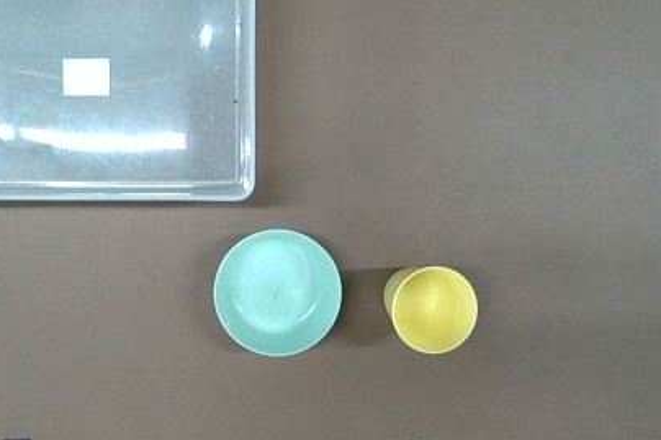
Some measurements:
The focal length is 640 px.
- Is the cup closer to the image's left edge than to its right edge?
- No
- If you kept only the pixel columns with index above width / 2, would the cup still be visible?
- Yes
